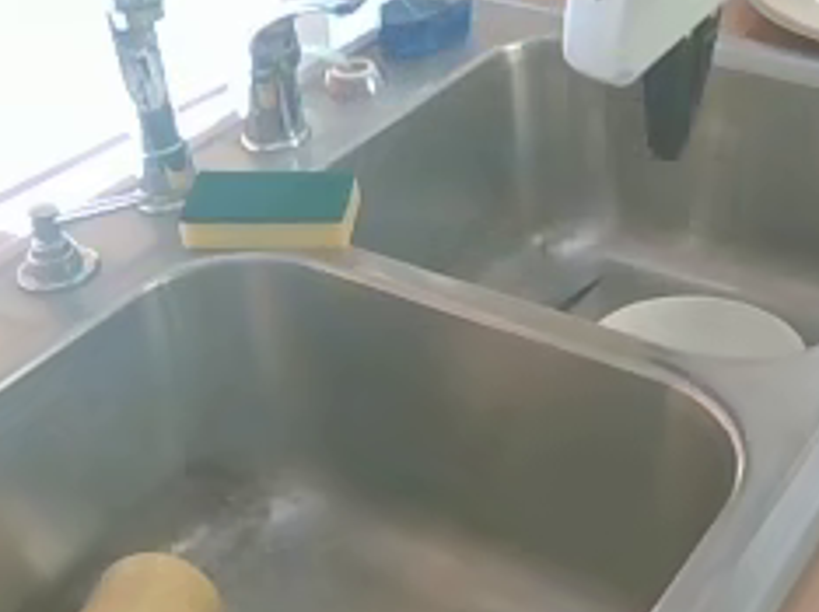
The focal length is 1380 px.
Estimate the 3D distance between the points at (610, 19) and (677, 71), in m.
0.105
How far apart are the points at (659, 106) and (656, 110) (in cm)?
0.4
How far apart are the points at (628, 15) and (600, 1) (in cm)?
1.5
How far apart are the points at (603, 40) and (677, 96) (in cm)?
11.2
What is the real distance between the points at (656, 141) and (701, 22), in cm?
8.2
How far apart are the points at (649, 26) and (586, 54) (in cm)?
3.4
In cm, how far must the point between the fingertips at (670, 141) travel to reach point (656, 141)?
1.1
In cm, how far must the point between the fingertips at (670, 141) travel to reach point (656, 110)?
3.1
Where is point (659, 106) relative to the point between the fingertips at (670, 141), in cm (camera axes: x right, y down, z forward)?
-0.9, -1.7, -2.9
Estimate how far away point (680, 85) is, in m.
0.757
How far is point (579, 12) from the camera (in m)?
0.663
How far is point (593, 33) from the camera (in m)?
0.664
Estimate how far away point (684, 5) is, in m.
0.702
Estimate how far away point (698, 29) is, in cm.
74.7
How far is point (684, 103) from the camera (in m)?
0.771
